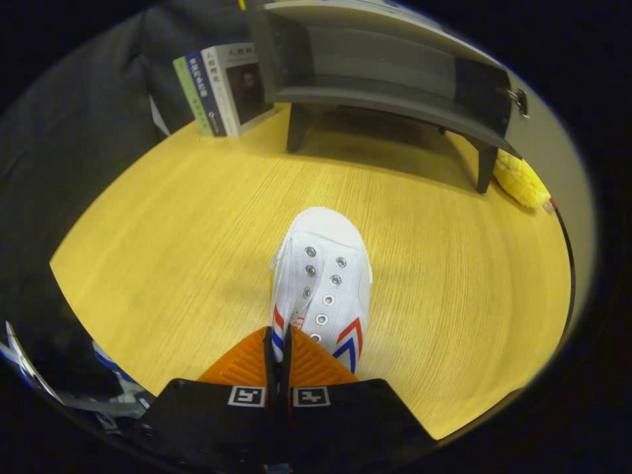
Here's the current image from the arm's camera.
The distance separating the white canvas sneaker seen at (323, 283) and the wooden tabletop seen at (171, 251) is roughly 195 mm.
The white canvas sneaker seen at (323, 283) has a depth from the camera of 146 mm.
The estimated depth of the wooden tabletop seen at (171, 251) from the camera is 219 mm.
